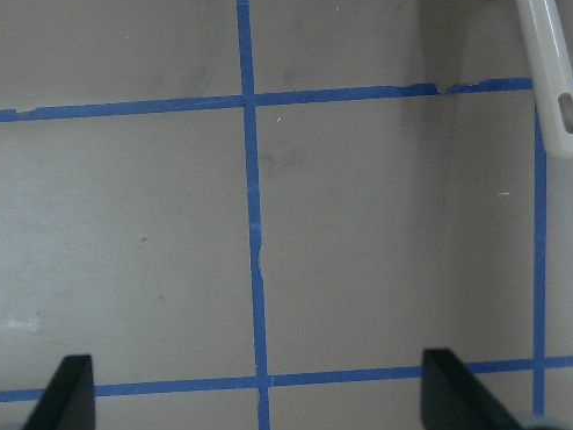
Compared with the jaws, the handle at (558, 107) is off to the right.
The distance from the camera to the handle at (558, 107) is 355 millimetres.
